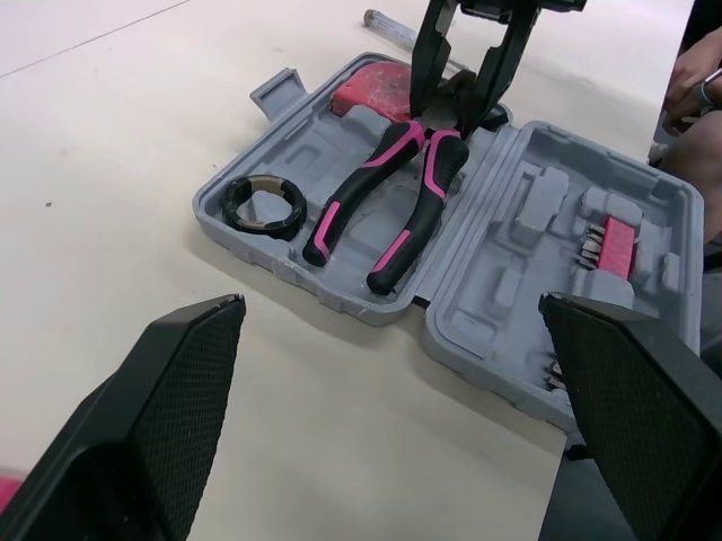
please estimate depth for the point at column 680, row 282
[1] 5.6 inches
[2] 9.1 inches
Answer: 2
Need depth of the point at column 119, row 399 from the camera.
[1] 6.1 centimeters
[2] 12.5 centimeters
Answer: 1
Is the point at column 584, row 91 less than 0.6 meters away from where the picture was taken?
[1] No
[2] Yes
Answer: 2
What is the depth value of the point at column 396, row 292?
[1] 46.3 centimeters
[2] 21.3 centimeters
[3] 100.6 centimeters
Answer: 2
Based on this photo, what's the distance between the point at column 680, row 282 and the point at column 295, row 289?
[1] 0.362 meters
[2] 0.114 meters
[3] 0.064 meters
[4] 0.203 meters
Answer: 4
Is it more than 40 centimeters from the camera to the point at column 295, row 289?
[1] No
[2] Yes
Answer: 1
